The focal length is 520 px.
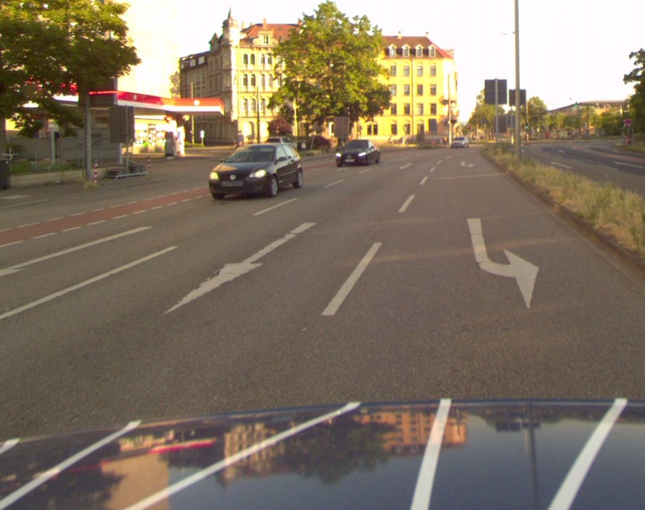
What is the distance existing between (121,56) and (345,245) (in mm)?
16084

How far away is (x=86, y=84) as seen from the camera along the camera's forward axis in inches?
772

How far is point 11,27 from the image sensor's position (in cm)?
1765

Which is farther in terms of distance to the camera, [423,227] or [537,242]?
[423,227]

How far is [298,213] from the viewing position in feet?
39.3

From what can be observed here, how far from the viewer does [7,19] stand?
1824 cm

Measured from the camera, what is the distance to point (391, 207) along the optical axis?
39.4ft

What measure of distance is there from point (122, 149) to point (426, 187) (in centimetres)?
1600

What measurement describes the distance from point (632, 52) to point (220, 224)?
145 ft

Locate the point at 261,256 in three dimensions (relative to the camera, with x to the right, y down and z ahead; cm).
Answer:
(-77, -2, 803)

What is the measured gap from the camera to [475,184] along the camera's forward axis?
16.0 meters

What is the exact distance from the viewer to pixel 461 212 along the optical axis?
1058cm

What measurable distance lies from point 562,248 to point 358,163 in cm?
2116

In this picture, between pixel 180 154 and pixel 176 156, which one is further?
pixel 180 154

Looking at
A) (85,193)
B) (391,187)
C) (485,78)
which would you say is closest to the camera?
(391,187)

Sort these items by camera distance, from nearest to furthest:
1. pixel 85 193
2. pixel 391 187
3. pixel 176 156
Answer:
pixel 391 187
pixel 85 193
pixel 176 156

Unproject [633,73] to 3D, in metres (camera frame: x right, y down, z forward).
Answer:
(27.54, -15.46, 39.26)

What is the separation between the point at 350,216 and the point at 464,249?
4051 millimetres

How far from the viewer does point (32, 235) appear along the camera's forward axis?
11.7 meters

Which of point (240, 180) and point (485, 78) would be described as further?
point (485, 78)

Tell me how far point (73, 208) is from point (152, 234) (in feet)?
22.1

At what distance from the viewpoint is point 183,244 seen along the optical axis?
31.0ft

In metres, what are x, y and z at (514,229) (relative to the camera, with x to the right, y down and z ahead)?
(3.28, -0.35, 8.43)
